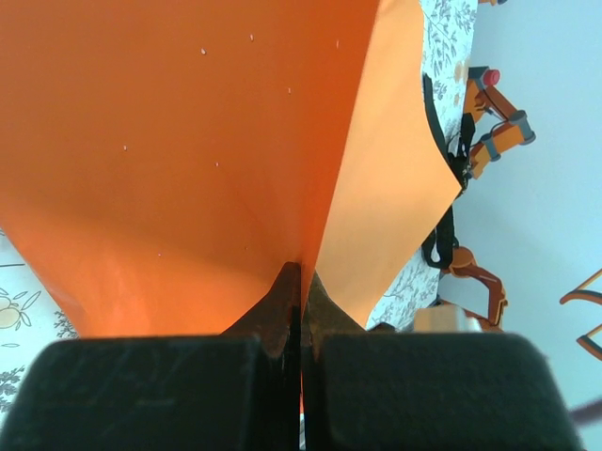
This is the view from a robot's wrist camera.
**Question:** Please compute the straight-line distance between the spot at column 91, row 17 and the orange sheet seen at column 187, row 161. Tell me briefly.
**Answer:** 0.076 m

**Question:** What's the depth to the spot at column 295, row 318? Answer in a sentence.
**Answer:** It's about 0.090 m away.

**Question:** Which is the more faraway one, the orange sheet seen at column 187, row 161 or the spot at column 376, row 43? Answer in a sentence.
**Answer:** The spot at column 376, row 43, it's more distant.

**Question:** What's the spatial distance between the spot at column 291, row 326 and the spot at column 201, row 327? Tell me briefly.
**Answer:** Roughly 0.131 m.

